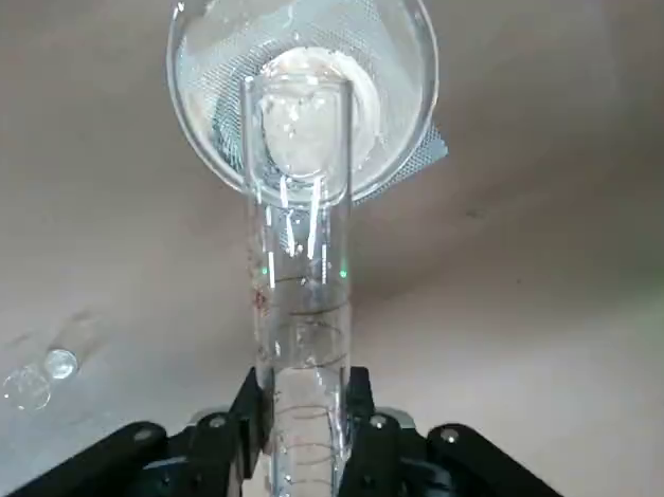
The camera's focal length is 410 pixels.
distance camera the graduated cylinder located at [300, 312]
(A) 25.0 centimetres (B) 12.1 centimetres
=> B
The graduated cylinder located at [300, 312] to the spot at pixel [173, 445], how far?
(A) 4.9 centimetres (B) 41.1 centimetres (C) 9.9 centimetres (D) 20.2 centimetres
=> A
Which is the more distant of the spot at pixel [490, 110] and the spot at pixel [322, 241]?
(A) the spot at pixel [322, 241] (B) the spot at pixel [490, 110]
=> B
